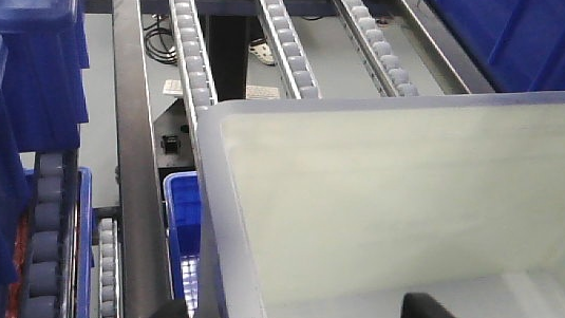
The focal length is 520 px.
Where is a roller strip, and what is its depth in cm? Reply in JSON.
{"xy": [390, 76], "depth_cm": 72.5}
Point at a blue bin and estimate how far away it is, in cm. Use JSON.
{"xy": [540, 29], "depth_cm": 66.3}
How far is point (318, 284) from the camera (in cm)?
46.4
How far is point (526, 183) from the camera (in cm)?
42.4
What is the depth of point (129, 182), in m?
0.46
